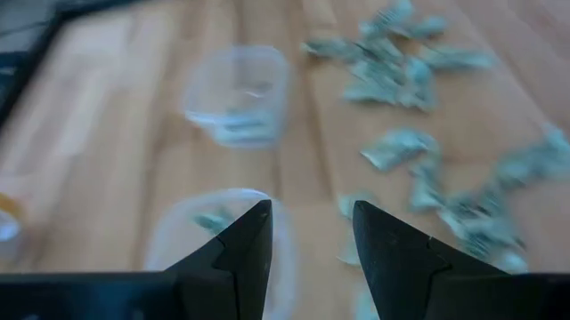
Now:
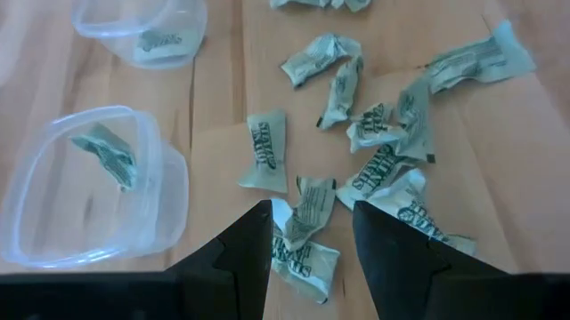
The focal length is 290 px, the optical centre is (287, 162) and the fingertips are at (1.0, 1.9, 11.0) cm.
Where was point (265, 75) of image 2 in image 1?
[346, 159]
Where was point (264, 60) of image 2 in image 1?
[343, 146]
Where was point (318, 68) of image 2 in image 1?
[399, 157]
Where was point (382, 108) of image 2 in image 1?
[465, 196]
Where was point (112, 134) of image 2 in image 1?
[228, 212]
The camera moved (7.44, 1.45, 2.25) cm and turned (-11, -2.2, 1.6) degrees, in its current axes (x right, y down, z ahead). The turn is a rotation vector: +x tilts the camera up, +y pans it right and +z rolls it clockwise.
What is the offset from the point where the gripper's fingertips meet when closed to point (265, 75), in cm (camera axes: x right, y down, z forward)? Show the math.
Same point in image 1: (346, 159)
Lens distortion: small
Without the rotation = (346, 159) rotated by (11, 2.2, -1.6) degrees = (358, 100)
Parallax in x = 358 - 265 = 93 px
Pixels from centre = 358 - 287 = 71 px
Depth = (focal length × move right - pixels from centre × move ahead) / parallax = (290 × 7.44 - 71 × 2.25) / 93 = (2157.6 - 159.75) / 93 = 1997.85 / 93 = 21.5 cm
Right of the camera ≈ -1.6 cm
Down from the camera ≈ -6.6 cm
Offset = (right, down, depth) - fingertips = (-1.6, -6.6, 21.5) - (1.0, 1.9, 11.0) = (-2.6, -8.5, 10.5) cm
Is that point where the fingertips would close? no
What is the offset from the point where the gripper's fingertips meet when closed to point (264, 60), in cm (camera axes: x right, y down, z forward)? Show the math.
Same point in image 1: (343, 146)
Lens distortion: small
Without the rotation = (343, 146) rotated by (11, 2.2, -1.6) degrees = (355, 87)
Parallax in x = 355 - 264 = 91 px
Pixels from centre = 355 - 287 = 68 px
Depth = (focal length × move right - pixels from centre × move ahead) / parallax = (290 × 7.44 - 68 × 2.25) / 91 = (2157.6 - 153) / 91 = 2004.6 / 91 = 22.0 cm
Right of the camera = (x - centre x) × depth / focal length = (264 - 287) × 22.0 / 290 = -1.7 cm
Down from the camera = (y - centre y) × depth / focal length = (60 - 162) × 22.0 / 290 = -7.7 cm
Offset = (right, down, depth) - fingertips = (-1.7, -7.7, 22.0) - (1.0, 1.9, 11.0) = (-2.7, -9.6, 11.0) cm
Is that point where the fingertips would close? no
